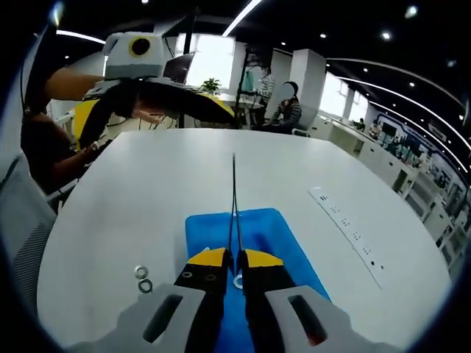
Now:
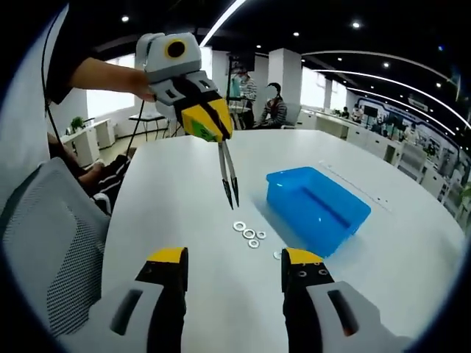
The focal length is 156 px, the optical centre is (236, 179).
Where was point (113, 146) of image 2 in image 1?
[122, 124]
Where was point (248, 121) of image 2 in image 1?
[259, 118]
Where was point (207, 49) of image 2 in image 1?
[229, 39]
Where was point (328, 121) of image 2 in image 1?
[344, 132]
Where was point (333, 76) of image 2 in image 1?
[357, 86]
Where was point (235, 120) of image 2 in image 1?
[245, 114]
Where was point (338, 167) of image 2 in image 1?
[334, 199]
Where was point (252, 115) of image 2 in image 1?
[263, 113]
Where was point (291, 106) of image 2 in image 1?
[308, 109]
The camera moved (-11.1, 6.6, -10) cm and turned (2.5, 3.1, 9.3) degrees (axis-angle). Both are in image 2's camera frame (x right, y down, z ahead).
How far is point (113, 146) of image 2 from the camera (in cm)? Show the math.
Same point in image 1: (122, 124)
Lens distortion: too large to triangulate
Depth ≈ 291.3 cm
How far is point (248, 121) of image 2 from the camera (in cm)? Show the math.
Same point in image 1: (259, 118)
Lens distortion: small
With the camera's turn undone = (259, 118) rotated by (-2.5, -3.1, -9.3) degrees = (241, 124)
Parallax in x = 241 - 248 = -7 px, too small to triangulate
Depth ≈ 242.0 cm
